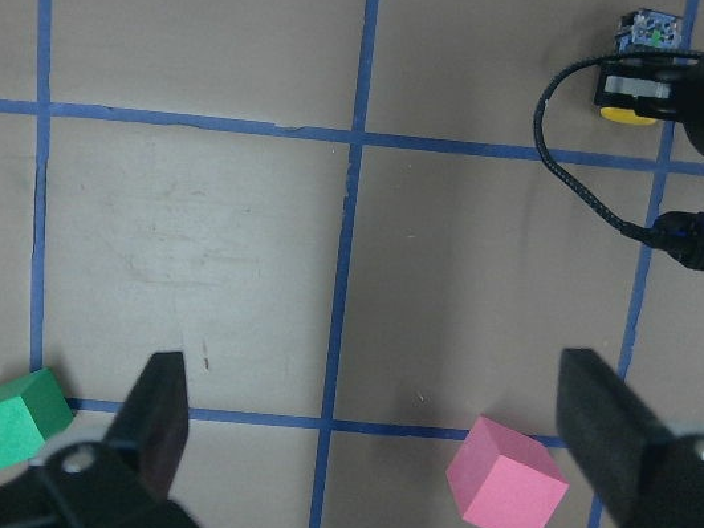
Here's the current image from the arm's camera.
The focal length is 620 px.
[request] Gripper needs to face the green cube at 13,421. What's the shift across and up/down? Reply in plain English.
[reply] 245 mm to the left and 170 mm down to line up with the green cube at 13,421.
[request] 400 mm forward along the gripper axis — would that still leave it short of the green cube at 13,421?
[reply] Nope
[request] Would a move to the left bring the gripper in line with the pink cube at 508,484?
[reply] Nope
[request] Determine the axial distance between the fingertips and the pink cube at 508,484. Reply in plain English.
[reply] Around 266 mm forward.
